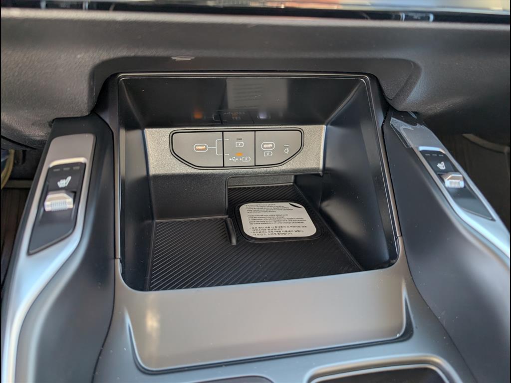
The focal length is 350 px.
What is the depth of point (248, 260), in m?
0.355
